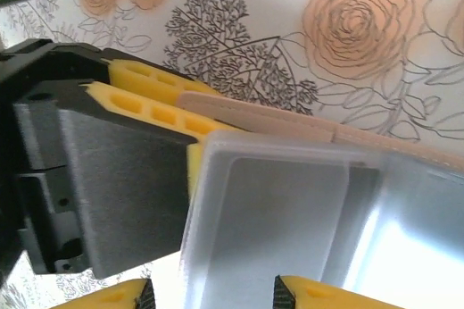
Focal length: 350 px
<question>Is the tan card holder at (250, 117) rightward of where the gripper currently is? (yes/no)</question>
<answer>Yes</answer>
<question>What is the projected distance from the fingertips to the tan card holder at (250, 117) along the approach direction in mm? Tell me briefly.</question>
<answer>Still 58 mm.</answer>
<question>Teleop check: in the wrist view, should I jog up or down to line up with the tan card holder at (250, 117), and how far in mm? Tell me briefly.</question>
<answer>Approximately 30 mm up.</answer>
